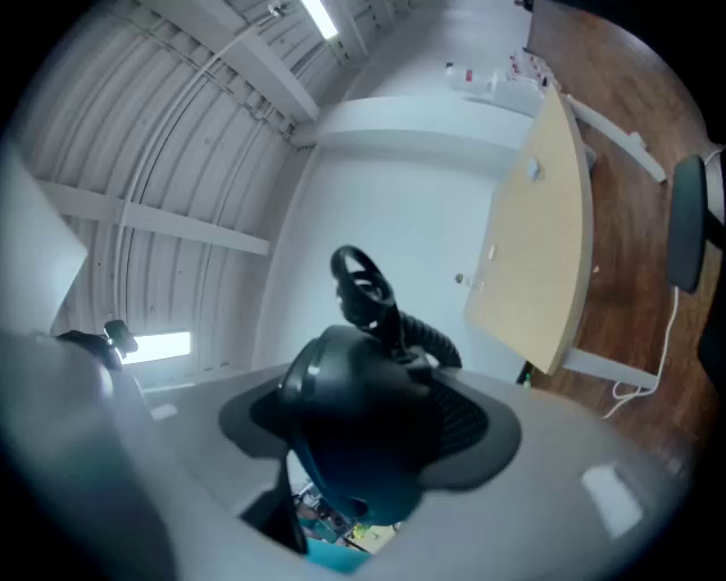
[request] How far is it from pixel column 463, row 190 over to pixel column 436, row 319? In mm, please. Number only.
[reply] 1027
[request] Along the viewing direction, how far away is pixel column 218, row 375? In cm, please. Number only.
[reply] 143.2
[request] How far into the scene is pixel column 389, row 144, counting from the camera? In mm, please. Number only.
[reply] 1254
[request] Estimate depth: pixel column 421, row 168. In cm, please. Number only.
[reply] 122.9
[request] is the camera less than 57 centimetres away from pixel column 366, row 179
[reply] no
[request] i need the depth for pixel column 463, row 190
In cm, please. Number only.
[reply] 112.9
